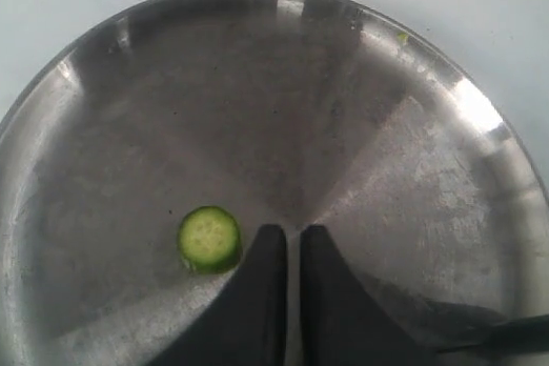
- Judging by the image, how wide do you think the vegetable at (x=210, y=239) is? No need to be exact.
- 3 cm
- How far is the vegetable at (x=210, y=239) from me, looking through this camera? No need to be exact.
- 21 cm
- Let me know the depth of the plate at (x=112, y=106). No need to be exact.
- 23 cm
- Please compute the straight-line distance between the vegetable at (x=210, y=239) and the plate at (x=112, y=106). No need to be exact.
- 8 cm
